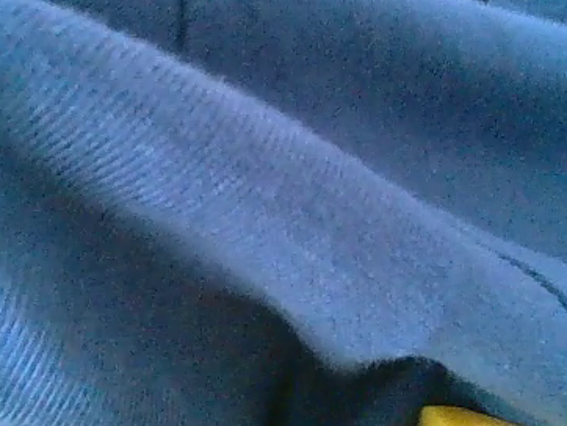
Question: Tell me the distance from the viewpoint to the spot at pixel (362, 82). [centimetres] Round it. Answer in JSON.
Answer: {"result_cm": 10}

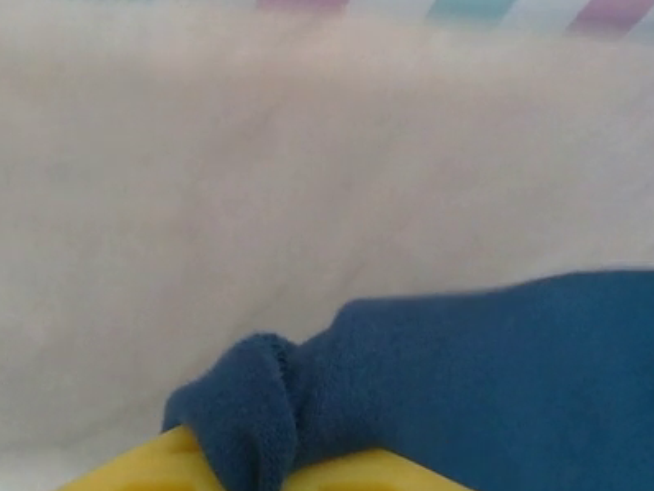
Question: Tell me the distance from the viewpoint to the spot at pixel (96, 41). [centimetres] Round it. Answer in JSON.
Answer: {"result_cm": 47}

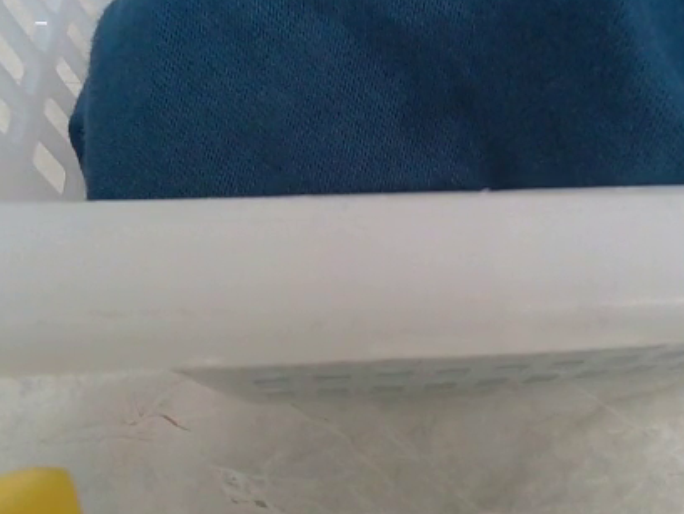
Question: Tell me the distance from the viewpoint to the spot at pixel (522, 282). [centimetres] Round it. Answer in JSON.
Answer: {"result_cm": 7}

